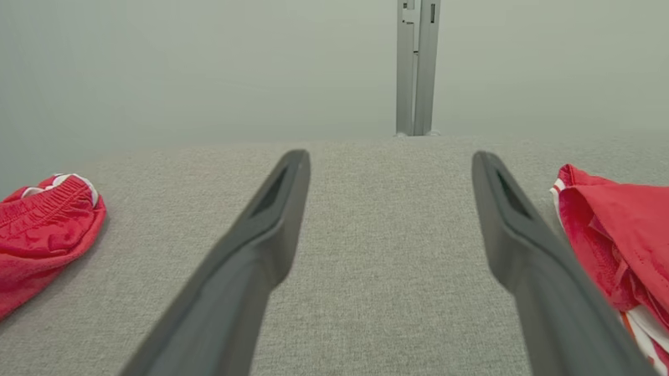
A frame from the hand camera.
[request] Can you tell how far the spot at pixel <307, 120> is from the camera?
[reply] Looks like 84.7 cm.
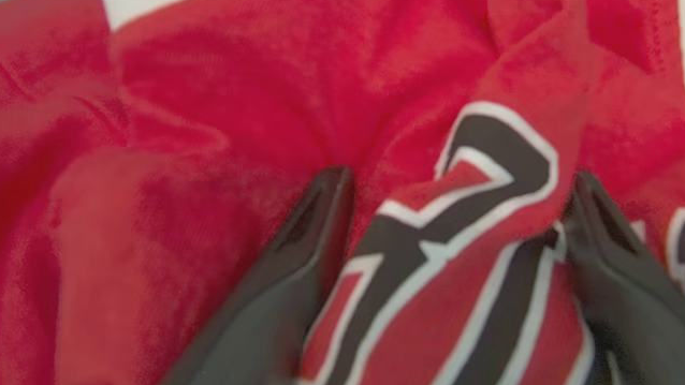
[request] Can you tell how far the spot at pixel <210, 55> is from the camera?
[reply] Looks like 10.4 cm.
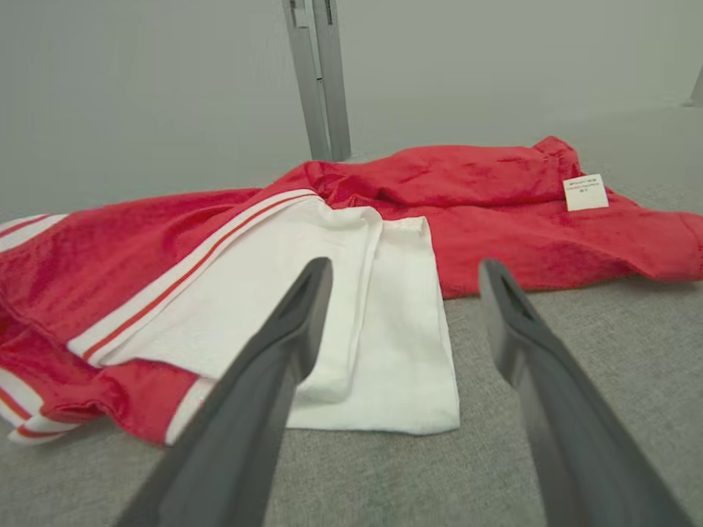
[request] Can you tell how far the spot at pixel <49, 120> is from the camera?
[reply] Looks like 57.2 cm.
